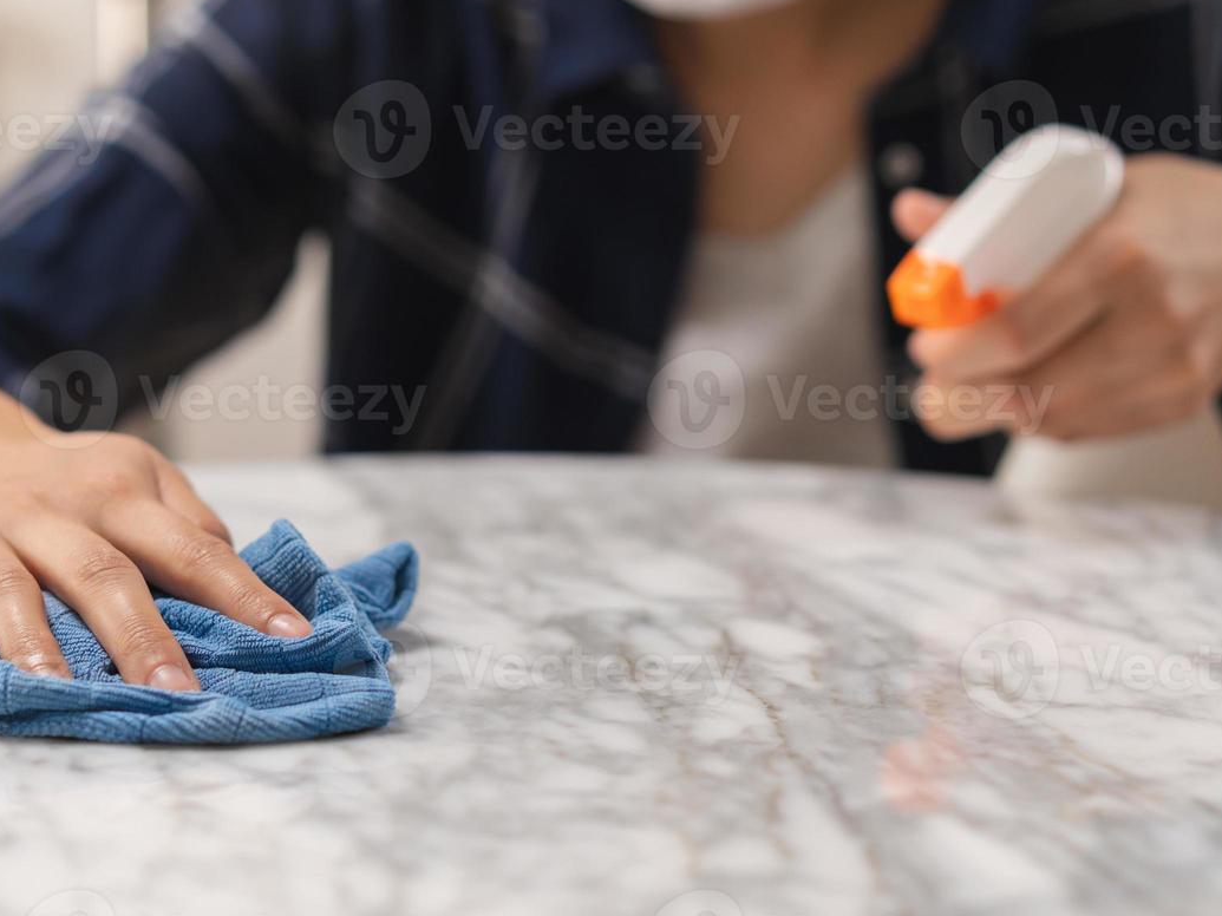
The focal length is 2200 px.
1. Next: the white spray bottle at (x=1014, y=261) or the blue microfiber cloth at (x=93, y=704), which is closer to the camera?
The blue microfiber cloth
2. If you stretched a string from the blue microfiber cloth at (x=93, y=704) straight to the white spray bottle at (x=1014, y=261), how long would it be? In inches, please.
~20.1 in
